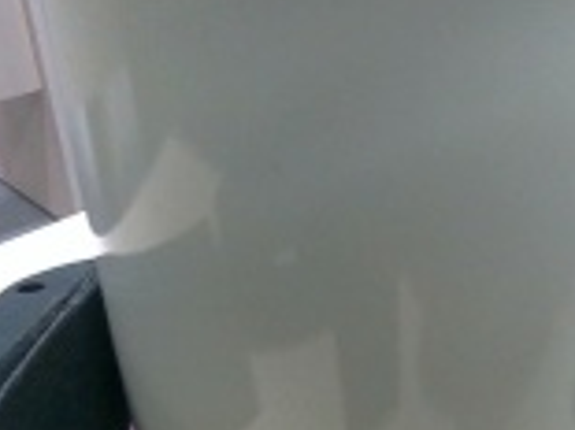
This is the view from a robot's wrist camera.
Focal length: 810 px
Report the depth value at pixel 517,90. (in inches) 1.7 inches.
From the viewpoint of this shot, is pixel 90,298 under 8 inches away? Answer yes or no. Yes.
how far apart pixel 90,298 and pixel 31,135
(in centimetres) 180.1 centimetres.
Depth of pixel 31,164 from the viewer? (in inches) 73.6 inches.
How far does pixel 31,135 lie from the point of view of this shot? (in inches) 70.9 inches.
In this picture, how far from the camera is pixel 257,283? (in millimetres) 56 millimetres.
